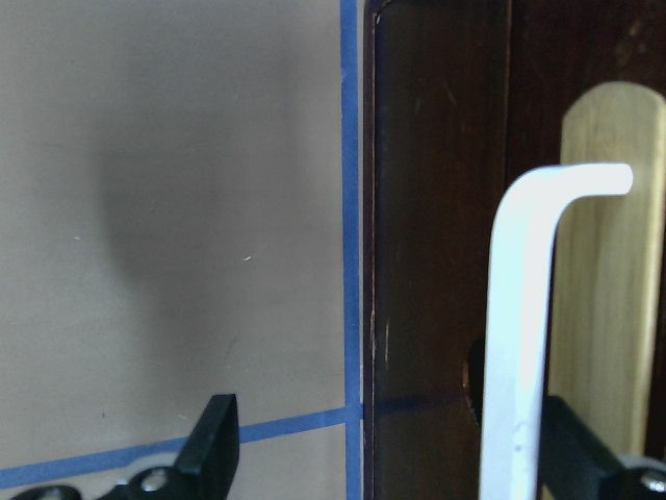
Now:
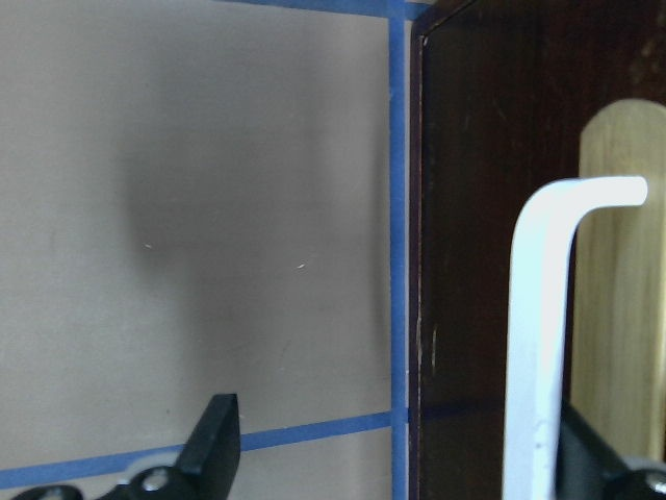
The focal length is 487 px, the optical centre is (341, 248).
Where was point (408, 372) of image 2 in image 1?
[362, 367]
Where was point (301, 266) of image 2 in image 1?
[247, 258]
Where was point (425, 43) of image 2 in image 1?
[377, 20]
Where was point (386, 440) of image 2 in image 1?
[340, 437]
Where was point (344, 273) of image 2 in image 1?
[294, 265]
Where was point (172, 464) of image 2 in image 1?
on the gripper
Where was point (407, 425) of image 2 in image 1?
[361, 421]
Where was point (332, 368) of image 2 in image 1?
[282, 364]
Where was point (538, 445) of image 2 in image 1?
moved
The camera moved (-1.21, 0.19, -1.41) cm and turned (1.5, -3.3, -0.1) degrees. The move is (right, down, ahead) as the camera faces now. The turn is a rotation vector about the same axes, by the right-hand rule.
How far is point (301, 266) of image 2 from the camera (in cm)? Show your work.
Same point in image 1: (247, 258)
Lens distortion: small
With the camera's turn undone = (247, 258) rotated by (-1.5, 3.3, 0.1) degrees = (276, 270)
Parallax in x = 276 - 301 = -25 px
Pixels from centre = 276 - 341 = -65 px
Depth = (focal length × move right - pixels from centre × move ahead) / parallax = (487 × (-1.21) - (-65) × (-1.41)) / (-25) = (-589.27 - 91.65) / (-25) = -680.92 / (-25) = 27.2 cm
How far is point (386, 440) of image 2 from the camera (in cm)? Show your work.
Same point in image 1: (340, 437)
Lens distortion: small
With the camera's turn undone = (340, 437) rotated by (-1.5, 3.3, 0.1) degrees = (368, 452)
Parallax in x = 368 - 386 = -18 px
Pixels from centre = 368 - 341 = 27 px
Depth = (focal length × move right - pixels from centre × move ahead) / parallax = (487 × (-1.21) - 27 × (-1.41)) / (-18) = (-589.27 - (-38.07)) / (-18) = -551.2 / (-18) = 30.6 cm
